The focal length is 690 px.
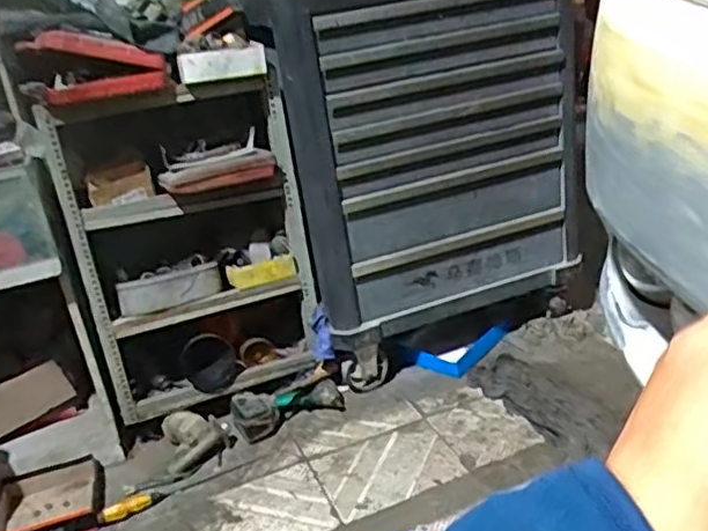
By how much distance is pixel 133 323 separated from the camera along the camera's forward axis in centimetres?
173.2

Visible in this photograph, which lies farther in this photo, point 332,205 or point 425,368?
point 425,368

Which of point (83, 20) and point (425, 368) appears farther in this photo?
point (425, 368)

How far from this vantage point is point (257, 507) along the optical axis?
158.5 centimetres

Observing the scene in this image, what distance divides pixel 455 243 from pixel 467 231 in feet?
0.182

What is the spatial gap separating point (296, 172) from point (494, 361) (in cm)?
78.3

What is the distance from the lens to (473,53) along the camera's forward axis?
1.695 m

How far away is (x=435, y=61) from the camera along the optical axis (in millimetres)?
1660

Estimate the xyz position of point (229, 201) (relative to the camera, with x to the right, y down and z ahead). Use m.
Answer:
(-0.320, -0.164, 1.770)

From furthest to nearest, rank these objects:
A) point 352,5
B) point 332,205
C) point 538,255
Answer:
1. point 538,255
2. point 332,205
3. point 352,5

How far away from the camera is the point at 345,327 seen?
1.889m

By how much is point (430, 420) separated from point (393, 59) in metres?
0.911

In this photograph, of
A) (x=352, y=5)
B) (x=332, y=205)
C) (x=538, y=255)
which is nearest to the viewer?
(x=352, y=5)

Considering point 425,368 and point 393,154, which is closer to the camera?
point 393,154

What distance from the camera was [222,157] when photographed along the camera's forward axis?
69.15 inches

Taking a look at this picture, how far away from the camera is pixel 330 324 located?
189.2cm

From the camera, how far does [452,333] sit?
206.6 cm

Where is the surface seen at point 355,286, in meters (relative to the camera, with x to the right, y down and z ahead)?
(0.005, 0.055, 1.824)

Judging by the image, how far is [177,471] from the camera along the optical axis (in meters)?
1.728

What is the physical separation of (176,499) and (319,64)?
3.531 ft

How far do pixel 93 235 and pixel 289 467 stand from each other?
0.738m

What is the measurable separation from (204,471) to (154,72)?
97.4 cm

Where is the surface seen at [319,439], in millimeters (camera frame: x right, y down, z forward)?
(-88, 448, 1781)
